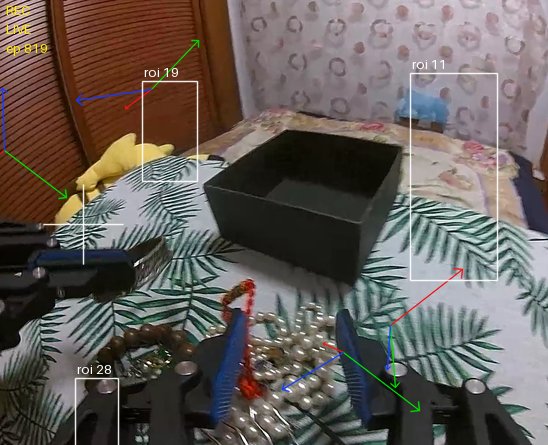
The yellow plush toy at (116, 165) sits 63.1 cm from the camera.
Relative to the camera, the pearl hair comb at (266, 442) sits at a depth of 10.4 cm.
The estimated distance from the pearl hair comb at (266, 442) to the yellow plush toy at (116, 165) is 72.5 cm.
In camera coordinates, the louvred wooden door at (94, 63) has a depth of 69.0 cm.
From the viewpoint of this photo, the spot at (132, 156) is 65.4 cm away.
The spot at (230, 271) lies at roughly 21.0 cm from the camera.
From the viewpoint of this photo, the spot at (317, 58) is 176.1 cm away.
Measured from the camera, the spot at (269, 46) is 186.0 cm away.
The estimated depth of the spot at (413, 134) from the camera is 110.8 cm.
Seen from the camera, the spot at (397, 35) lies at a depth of 138.4 cm.
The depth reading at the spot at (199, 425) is 5.8 cm.
